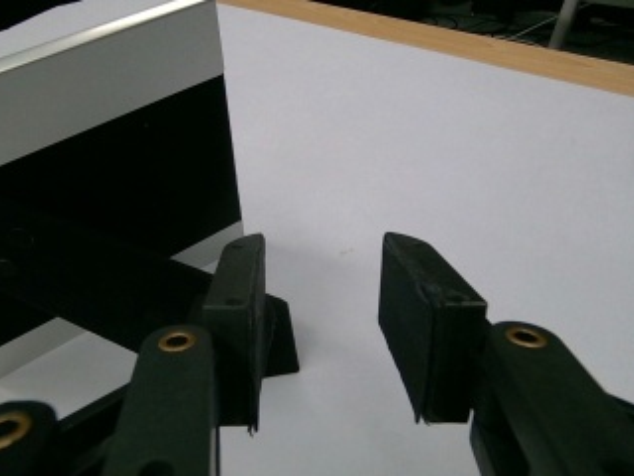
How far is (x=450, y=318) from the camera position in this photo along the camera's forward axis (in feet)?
0.23

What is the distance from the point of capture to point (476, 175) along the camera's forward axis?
0.992 feet

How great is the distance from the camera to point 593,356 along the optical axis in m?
0.21

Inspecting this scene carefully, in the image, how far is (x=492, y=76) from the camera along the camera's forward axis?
1.264 feet

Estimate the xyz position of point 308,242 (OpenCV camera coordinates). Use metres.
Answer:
(-0.006, 0.003, 0.269)

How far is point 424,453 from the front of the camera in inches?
7.41

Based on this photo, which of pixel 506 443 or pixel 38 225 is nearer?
pixel 506 443

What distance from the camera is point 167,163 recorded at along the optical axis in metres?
0.19

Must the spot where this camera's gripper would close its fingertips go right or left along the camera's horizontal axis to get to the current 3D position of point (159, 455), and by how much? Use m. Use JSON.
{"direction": "left", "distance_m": 0.018}

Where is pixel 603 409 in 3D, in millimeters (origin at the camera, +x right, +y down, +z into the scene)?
(35, 21, 55)

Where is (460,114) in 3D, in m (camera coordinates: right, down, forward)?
(0.114, -0.099, 0.351)

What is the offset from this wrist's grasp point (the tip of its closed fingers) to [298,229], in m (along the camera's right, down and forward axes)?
(-0.013, -0.012, 0.164)

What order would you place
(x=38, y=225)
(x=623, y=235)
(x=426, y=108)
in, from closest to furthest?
(x=38, y=225)
(x=623, y=235)
(x=426, y=108)

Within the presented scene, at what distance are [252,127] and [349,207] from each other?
121 millimetres

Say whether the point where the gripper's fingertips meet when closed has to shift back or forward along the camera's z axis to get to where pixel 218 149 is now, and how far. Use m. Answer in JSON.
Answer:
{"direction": "forward", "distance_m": 0.093}

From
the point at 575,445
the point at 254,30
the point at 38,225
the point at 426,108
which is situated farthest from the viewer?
the point at 254,30

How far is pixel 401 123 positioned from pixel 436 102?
0.144 ft

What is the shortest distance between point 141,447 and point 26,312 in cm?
19.5

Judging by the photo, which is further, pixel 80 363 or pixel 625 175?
pixel 625 175

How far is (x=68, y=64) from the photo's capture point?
0.15 metres

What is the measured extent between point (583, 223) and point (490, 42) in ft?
0.90

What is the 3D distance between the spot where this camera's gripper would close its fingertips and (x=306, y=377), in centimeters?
11.7

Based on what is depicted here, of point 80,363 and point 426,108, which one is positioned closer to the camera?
point 80,363

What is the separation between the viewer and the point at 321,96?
379mm

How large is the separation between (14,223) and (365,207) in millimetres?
198

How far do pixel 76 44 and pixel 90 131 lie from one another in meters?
0.03

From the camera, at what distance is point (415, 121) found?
347 mm
